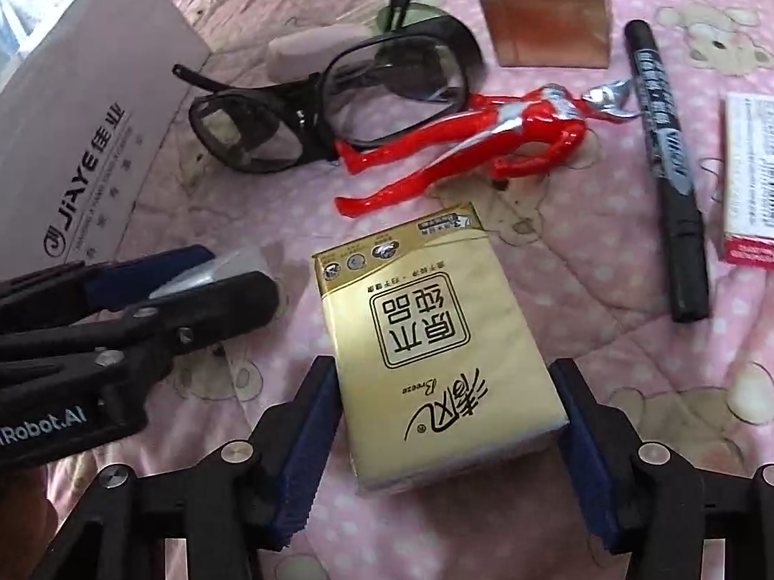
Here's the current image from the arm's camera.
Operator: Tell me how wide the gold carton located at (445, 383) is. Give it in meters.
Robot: 0.050 m
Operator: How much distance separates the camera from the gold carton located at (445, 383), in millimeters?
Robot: 104 mm
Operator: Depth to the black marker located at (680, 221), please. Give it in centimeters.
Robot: 12.4 cm
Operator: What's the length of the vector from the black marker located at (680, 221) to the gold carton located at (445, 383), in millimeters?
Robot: 87 mm
